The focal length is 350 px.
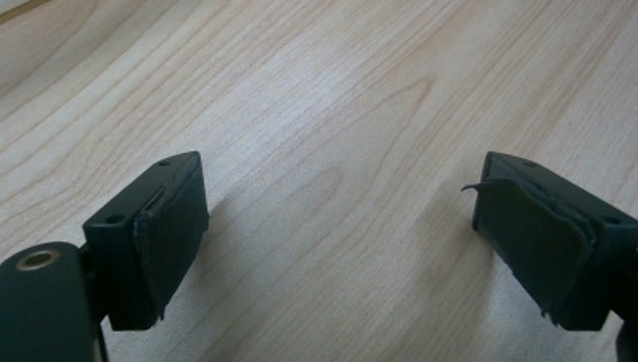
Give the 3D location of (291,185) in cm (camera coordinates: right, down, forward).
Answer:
(-0.8, 0.1, 10.6)

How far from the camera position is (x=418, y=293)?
0.094 metres

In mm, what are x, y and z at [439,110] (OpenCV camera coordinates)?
(41, -24, 119)

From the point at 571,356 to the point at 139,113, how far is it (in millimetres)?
144

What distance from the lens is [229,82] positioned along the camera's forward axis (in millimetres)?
122

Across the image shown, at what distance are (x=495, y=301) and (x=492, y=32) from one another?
0.100 meters

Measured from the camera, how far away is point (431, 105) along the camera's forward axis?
11.9 centimetres

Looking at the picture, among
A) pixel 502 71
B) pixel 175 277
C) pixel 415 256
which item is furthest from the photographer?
pixel 502 71

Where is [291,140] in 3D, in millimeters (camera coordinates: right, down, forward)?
(-9, -13, 113)

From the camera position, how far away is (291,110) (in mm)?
118

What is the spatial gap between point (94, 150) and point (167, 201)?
61 millimetres

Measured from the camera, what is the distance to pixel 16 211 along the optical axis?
102 millimetres

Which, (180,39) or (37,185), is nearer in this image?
(37,185)

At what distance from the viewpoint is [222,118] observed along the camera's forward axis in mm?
116

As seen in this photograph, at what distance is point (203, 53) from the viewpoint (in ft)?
0.420

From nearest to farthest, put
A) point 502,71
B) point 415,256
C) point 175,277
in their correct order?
1. point 175,277
2. point 415,256
3. point 502,71

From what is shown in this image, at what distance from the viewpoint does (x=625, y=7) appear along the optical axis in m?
0.141

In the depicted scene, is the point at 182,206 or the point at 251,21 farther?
the point at 251,21

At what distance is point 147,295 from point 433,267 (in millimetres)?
72

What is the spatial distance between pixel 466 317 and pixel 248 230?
6.3 cm

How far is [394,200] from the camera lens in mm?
105

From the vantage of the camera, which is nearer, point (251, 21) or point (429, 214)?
point (429, 214)

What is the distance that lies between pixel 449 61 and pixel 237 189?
0.291ft
